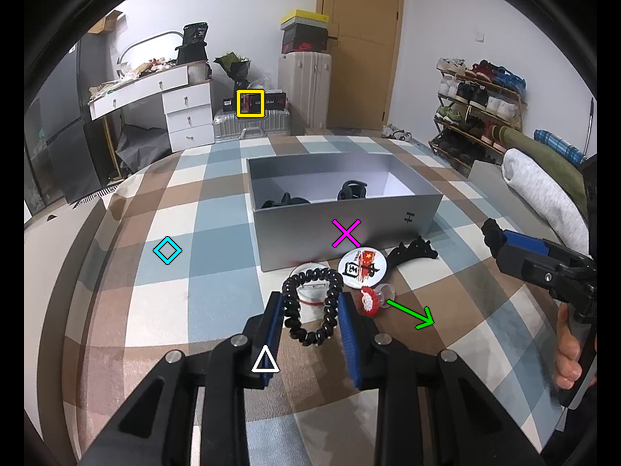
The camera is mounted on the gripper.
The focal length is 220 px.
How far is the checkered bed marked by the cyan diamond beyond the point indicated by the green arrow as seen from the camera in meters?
0.035
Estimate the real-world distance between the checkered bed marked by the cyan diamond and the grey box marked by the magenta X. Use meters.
0.180
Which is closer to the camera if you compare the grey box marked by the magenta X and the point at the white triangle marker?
point at the white triangle marker
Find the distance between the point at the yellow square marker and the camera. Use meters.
1.059
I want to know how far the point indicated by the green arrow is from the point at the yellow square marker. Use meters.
1.341
